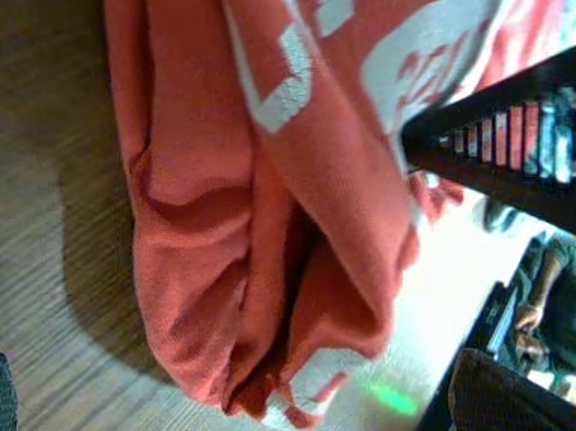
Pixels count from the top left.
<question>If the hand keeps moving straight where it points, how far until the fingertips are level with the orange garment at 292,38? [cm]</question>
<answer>3.1 cm along the approach axis.</answer>
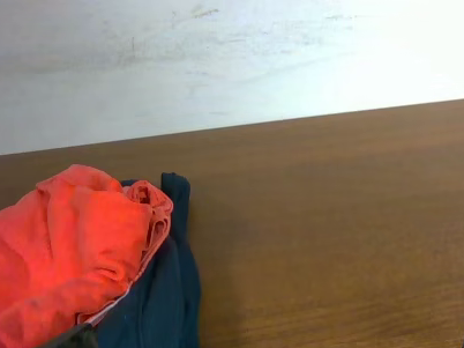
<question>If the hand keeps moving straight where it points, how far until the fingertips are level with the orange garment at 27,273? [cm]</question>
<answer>15.1 cm along the approach axis.</answer>
